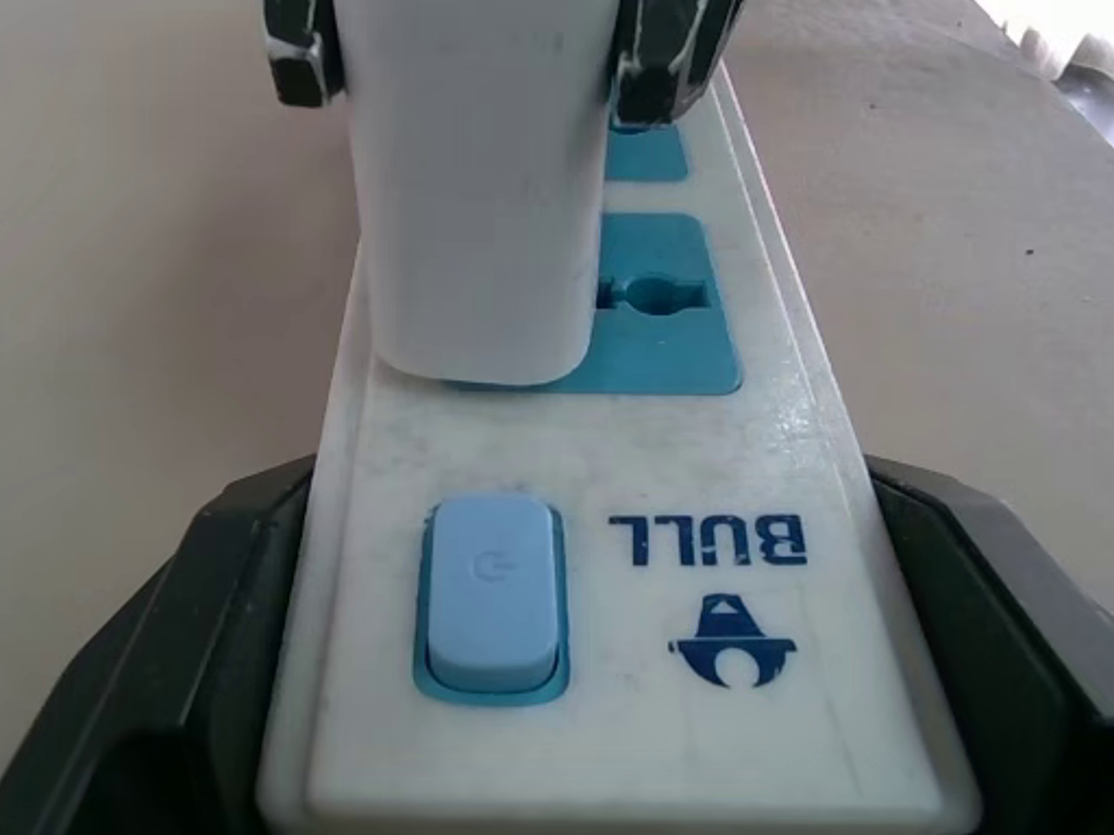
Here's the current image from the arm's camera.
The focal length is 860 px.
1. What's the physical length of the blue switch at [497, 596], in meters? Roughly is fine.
0.02 m
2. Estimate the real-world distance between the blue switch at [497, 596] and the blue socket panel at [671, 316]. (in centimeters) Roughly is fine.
5 cm
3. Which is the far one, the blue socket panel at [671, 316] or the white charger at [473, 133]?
the blue socket panel
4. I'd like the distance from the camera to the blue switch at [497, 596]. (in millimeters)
76 mm
